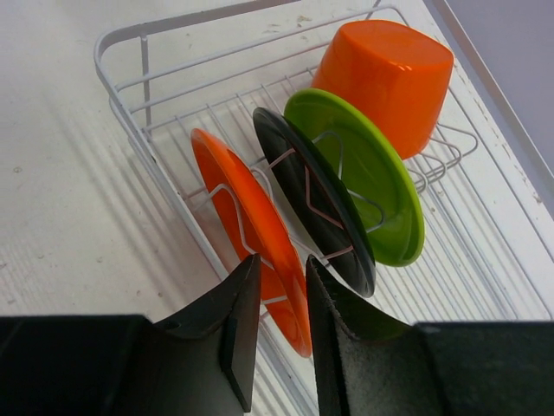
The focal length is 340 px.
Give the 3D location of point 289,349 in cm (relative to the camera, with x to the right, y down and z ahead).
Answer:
(0.5, 11.4, 28.4)

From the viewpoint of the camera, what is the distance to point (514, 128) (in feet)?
1.623

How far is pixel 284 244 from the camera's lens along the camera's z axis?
5.78 inches

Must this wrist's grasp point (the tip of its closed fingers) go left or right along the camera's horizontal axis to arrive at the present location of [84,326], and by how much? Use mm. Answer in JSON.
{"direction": "left", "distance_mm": 19}

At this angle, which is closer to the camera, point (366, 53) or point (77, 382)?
point (77, 382)

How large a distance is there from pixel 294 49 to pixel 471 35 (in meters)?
0.294

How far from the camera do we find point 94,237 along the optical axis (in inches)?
9.75

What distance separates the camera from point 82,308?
0.765 feet

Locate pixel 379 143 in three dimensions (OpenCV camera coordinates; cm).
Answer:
(5.4, -3.9, 19.1)

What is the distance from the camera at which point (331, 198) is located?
0.179 meters

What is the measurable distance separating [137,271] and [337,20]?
36.1 cm

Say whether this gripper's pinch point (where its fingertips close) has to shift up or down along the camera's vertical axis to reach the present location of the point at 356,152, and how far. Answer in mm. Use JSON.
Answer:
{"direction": "up", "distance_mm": 58}

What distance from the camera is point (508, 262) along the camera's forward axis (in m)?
0.425

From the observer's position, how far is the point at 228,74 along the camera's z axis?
0.328 meters

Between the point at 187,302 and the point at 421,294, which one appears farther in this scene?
the point at 421,294

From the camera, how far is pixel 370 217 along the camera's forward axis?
254 millimetres

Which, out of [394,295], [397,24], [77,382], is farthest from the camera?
[394,295]

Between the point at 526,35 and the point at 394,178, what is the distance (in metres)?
0.404

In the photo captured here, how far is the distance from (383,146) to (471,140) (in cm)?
33.7

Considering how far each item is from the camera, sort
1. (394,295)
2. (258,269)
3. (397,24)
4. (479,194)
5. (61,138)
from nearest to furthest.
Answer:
1. (258,269)
2. (61,138)
3. (397,24)
4. (394,295)
5. (479,194)

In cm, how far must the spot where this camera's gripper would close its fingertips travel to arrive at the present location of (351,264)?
10.6

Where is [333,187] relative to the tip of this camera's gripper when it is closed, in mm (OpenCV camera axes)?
(28, -32, 36)

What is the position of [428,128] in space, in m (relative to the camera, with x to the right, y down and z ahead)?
(0.117, -0.069, 0.274)

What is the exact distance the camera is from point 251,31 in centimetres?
35.5

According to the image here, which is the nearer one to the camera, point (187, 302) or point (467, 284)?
point (187, 302)

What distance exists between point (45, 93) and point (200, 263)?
0.177 m

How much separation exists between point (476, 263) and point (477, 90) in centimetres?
25.9
